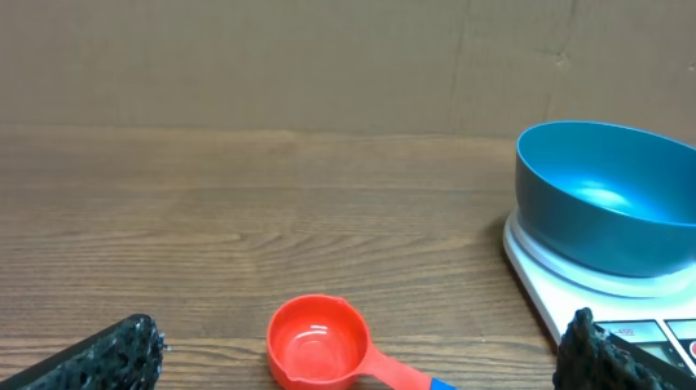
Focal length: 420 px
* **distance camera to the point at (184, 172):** 49.8 cm
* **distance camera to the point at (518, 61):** 56.8 cm
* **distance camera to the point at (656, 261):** 27.4 cm
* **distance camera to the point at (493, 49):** 56.0 cm
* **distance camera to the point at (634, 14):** 53.7 cm
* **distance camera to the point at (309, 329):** 28.8 cm
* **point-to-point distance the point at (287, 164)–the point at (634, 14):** 50.0 cm
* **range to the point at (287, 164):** 52.1 cm
